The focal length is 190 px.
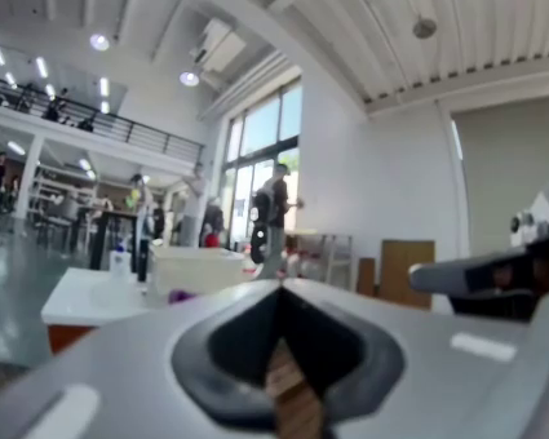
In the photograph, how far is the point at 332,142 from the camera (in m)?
2.75

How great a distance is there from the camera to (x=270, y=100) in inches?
180.68

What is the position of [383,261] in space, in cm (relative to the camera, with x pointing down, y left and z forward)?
(53.0, -127.7, 215.2)

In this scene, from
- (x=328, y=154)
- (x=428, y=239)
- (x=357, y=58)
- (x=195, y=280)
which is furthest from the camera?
(x=328, y=154)

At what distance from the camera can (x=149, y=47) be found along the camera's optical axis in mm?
4060

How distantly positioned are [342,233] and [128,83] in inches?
286.38

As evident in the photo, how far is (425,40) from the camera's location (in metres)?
1.11

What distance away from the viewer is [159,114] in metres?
5.29

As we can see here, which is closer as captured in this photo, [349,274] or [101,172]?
[349,274]

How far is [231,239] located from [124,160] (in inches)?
160.50

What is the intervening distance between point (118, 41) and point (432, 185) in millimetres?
8510

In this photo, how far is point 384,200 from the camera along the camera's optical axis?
2.20 m

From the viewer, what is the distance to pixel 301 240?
278.6 centimetres

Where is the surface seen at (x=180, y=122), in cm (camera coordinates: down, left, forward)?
(-329.6, 332.1, 582.3)

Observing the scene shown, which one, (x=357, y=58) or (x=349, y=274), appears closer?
(x=357, y=58)

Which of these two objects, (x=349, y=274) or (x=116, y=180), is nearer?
(x=349, y=274)

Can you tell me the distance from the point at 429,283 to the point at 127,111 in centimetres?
726.1

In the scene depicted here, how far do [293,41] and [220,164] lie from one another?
499.4 cm

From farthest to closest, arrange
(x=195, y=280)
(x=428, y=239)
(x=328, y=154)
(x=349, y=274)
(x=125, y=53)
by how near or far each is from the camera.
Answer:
1. (x=125, y=53)
2. (x=328, y=154)
3. (x=349, y=274)
4. (x=428, y=239)
5. (x=195, y=280)

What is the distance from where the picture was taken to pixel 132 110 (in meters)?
4.68

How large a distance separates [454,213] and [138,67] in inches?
331.41

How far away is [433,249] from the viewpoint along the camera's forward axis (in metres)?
1.76

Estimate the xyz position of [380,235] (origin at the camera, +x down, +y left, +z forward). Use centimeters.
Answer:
(22.5, -128.1, 221.4)
